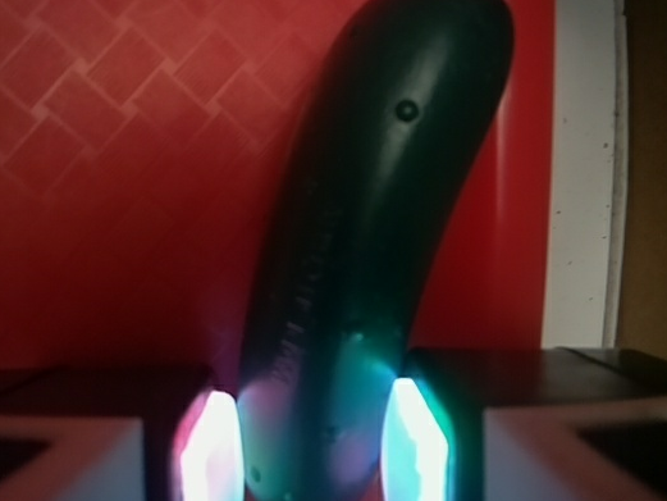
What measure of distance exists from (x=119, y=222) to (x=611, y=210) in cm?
10.8

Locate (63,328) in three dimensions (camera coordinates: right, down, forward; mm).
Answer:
(-46, 14, 67)

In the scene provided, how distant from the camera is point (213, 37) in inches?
2.60

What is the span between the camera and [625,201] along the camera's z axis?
103mm

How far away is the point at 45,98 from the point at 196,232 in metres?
0.032

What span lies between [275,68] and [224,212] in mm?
26

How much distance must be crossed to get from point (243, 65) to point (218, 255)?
1.29 inches

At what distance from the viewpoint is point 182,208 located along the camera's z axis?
7.0cm

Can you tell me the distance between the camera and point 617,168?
3.96 inches

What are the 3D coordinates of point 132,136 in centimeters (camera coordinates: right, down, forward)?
(-3.3, -1.8, 6.5)

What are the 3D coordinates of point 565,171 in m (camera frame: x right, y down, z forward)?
(0.052, -0.018, 0.096)

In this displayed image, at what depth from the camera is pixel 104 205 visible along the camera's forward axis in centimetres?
6.6

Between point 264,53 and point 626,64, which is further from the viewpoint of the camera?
point 626,64

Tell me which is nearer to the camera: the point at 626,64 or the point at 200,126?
the point at 200,126

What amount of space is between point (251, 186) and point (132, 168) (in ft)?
0.066

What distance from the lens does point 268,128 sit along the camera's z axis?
7.2 cm

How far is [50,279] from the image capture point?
65mm

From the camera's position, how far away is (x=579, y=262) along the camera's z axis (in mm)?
102

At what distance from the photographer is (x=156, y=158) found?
6.7 cm

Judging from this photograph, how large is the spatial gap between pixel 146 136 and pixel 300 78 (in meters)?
0.028

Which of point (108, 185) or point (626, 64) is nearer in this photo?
point (108, 185)
